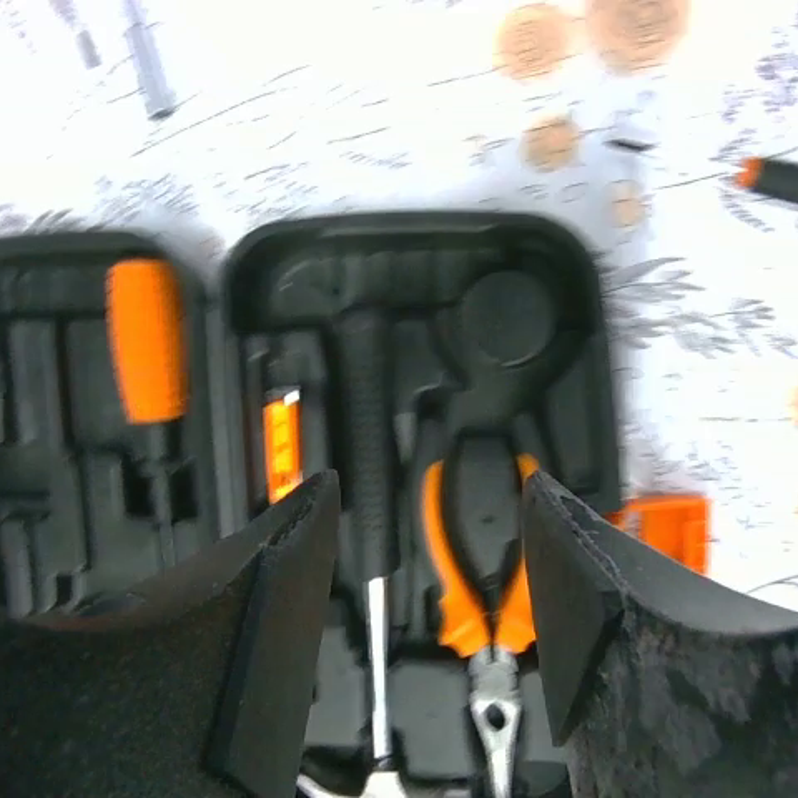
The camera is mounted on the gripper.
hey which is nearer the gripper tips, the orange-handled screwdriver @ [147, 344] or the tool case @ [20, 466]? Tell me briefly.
It's the orange-handled screwdriver that's closer.
